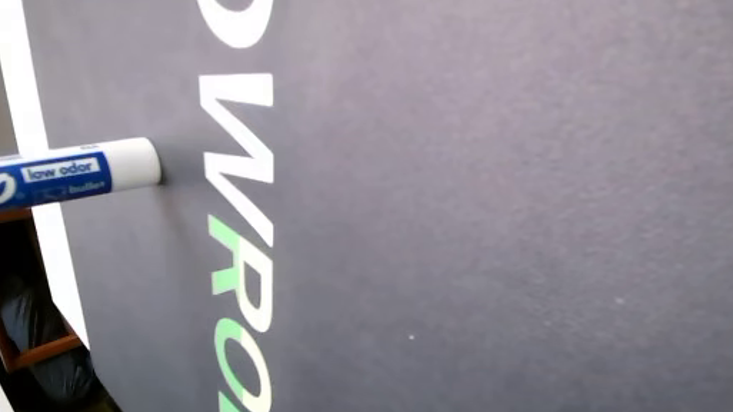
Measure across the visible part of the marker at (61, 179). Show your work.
Actual span ≈ 1.7 cm
Endpoints: (56, 149), (65, 201)
Span in the image = √((65 - 56)² + (201 - 149)²) = 53 px
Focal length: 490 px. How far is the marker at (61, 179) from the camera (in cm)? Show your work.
Depth = focal length × actual span / span in the image = 490 × 1.7 / 53 = 15.7 cm
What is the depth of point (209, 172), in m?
0.16
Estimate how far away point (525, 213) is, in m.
0.09
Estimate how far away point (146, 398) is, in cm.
28.8
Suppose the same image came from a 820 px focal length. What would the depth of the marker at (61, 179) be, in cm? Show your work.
Depth = focal length × actual span / span in the image = 820 × 1.7 / 53 = 26.3 cm
